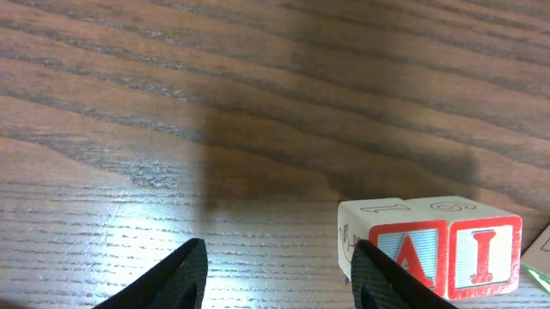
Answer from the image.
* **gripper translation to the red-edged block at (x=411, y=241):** Right by 47 millimeters / up by 4 millimeters / forward by 1 millimeter.
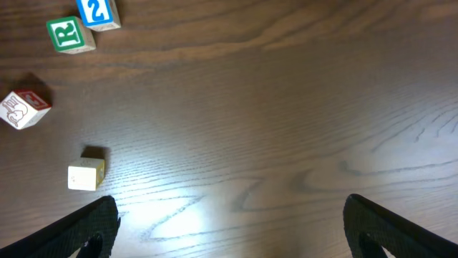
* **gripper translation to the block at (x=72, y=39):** Left by 160 millimeters / up by 56 millimeters / forward by 180 millimeters.
